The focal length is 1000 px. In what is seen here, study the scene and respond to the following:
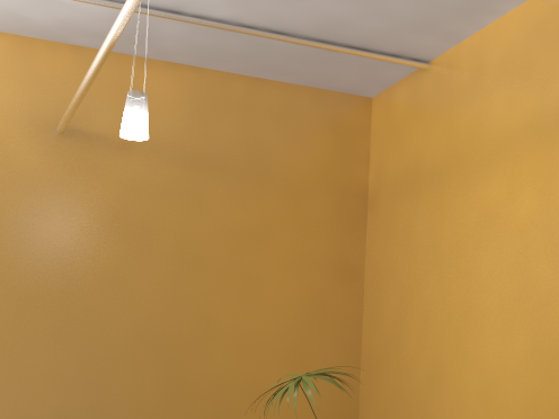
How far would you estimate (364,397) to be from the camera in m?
8.49

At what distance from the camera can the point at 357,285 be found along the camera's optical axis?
8752mm

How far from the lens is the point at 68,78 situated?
8.20 metres

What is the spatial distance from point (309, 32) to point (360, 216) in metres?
1.94

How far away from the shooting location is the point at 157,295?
26.7 feet

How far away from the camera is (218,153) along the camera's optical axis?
8.52 meters

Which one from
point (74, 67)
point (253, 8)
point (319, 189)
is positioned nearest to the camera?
point (253, 8)

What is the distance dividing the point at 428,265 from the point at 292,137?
1848mm

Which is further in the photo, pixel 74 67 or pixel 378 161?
pixel 378 161

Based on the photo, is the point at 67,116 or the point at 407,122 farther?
the point at 407,122

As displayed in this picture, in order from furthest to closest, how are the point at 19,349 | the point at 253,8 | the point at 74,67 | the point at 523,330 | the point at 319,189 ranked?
the point at 319,189 > the point at 74,67 > the point at 19,349 > the point at 253,8 > the point at 523,330

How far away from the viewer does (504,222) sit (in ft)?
21.9

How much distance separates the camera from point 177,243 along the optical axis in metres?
8.27

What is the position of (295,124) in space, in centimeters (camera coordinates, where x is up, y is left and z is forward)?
(74, -15, 880)

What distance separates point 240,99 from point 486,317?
10.1ft

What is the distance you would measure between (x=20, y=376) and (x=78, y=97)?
86.9 inches

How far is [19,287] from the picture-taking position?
25.6 ft

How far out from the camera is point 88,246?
8035mm

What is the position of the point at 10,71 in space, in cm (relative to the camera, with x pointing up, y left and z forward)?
(107, 209, 806)

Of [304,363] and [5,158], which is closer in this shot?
[5,158]

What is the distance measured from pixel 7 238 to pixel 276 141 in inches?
93.8

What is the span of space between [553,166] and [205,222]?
321 cm

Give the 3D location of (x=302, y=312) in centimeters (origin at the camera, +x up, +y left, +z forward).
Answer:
(-88, -20, 854)
